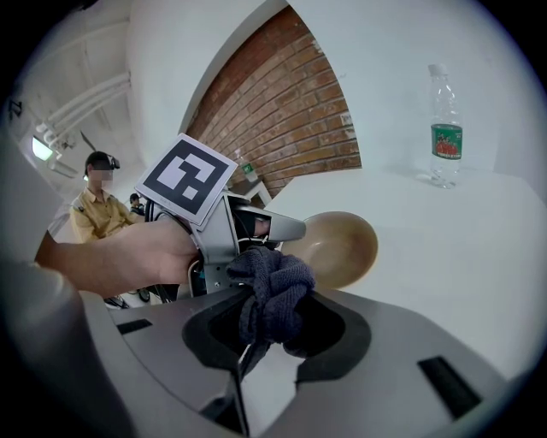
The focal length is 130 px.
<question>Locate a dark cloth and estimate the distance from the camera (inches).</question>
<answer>[272, 291], 3.5 in</answer>
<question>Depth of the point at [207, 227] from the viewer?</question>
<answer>Approx. 3.5 in</answer>
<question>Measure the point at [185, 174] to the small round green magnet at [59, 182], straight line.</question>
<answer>I can't tell, because I don't see any small round green magnet.</answer>
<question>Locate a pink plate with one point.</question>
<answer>I can't see the pink plate here.</answer>
